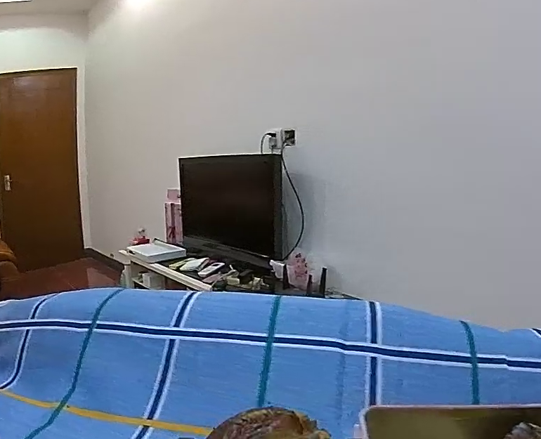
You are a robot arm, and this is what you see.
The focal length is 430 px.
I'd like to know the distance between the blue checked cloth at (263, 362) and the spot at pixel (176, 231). It's about 2297 millimeters.
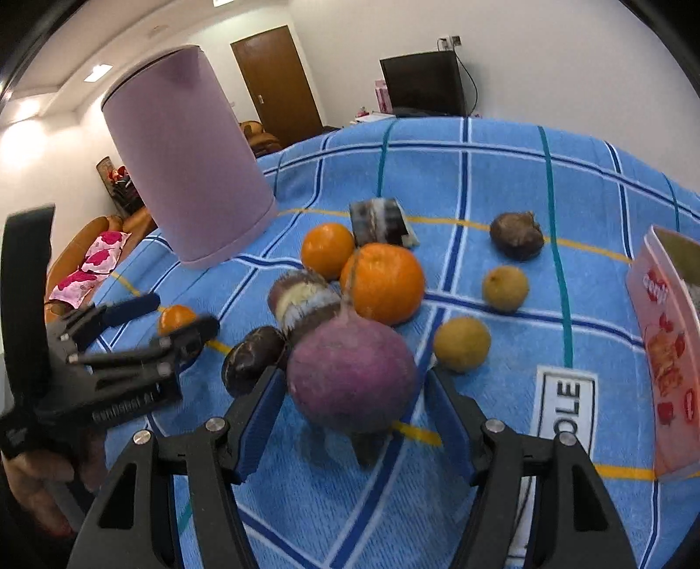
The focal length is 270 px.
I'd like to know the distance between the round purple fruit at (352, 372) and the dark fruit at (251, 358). It's about 58 millimeters.
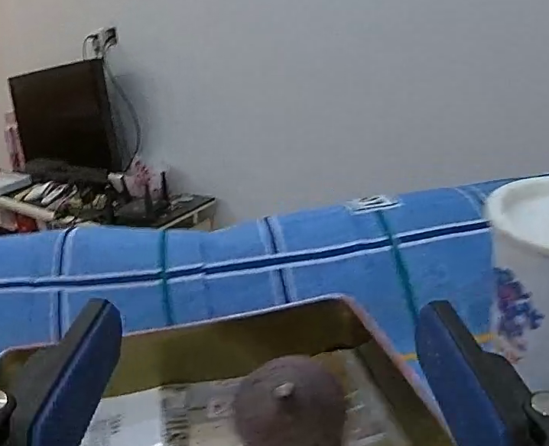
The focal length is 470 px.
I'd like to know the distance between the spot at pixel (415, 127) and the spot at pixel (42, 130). It's about 1630 millimeters.
